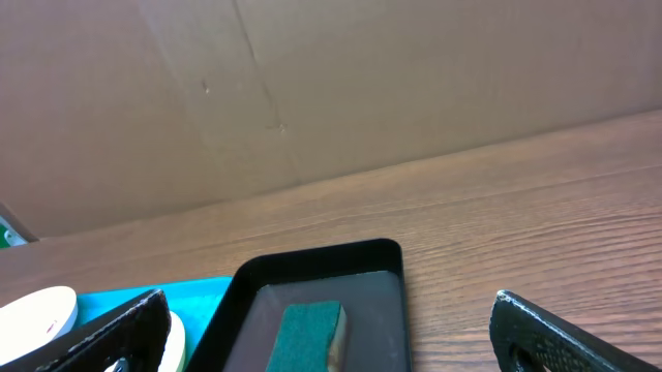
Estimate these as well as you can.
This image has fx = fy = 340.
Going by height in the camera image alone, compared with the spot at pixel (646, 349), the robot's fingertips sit higher.
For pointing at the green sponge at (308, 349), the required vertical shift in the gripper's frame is down.
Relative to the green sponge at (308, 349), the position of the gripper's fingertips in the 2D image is higher.
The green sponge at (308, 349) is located 20.2cm from the end effector's fingertips.
